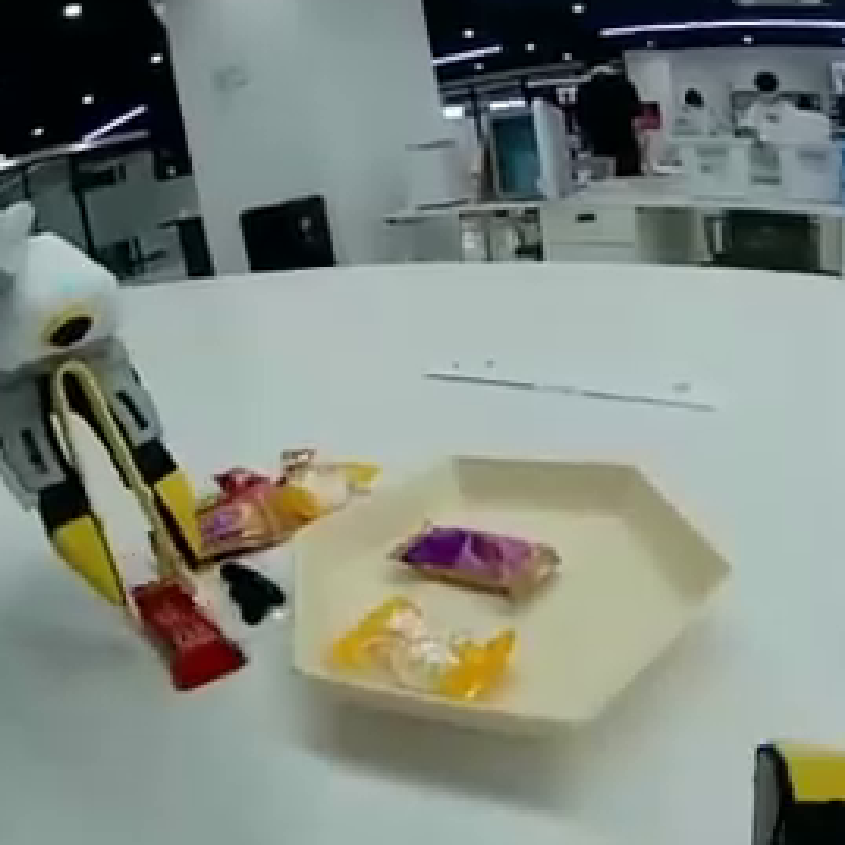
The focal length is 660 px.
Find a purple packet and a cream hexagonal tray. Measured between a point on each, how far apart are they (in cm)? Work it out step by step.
Purple packet: at (469, 557), depth ~ 33.3 cm
Cream hexagonal tray: at (639, 573), depth ~ 31.7 cm
Gap in the image plane ~ 8.8 cm
Depth gap = 33.3 - 31.7 = 1.6 cm
Total distance = sqrt(gap in the image plane**2 + depth gap**2) = sqrt(8.8**2 + 1.6**2) = 8.9 cm
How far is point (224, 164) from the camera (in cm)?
322.0
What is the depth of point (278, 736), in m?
0.268
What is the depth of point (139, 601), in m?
0.356
